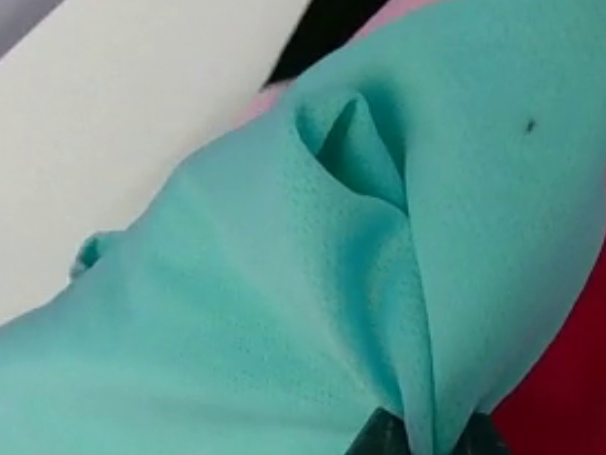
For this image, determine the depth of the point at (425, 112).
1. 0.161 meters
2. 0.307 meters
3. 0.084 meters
1
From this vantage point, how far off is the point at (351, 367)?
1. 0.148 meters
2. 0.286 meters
1
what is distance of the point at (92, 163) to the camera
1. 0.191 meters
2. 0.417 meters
2
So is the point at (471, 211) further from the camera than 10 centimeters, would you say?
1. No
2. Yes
2
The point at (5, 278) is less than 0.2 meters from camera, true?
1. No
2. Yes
1
